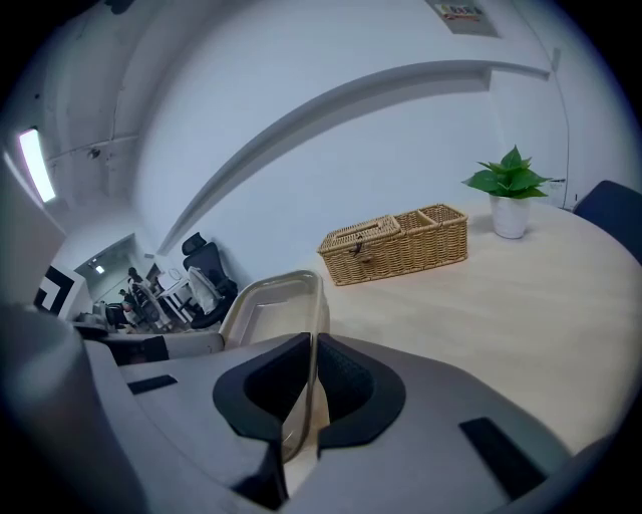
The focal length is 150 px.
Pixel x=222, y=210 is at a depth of 132.3cm.
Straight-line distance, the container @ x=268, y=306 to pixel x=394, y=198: 101.8cm.
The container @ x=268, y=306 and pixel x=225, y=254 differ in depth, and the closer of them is the container @ x=268, y=306.
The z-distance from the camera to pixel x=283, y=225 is 122.4cm.
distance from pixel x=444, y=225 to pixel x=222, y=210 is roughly 166.8cm
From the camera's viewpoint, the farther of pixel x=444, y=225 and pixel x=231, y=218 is pixel x=231, y=218.
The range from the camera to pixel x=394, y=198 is 89.2cm.
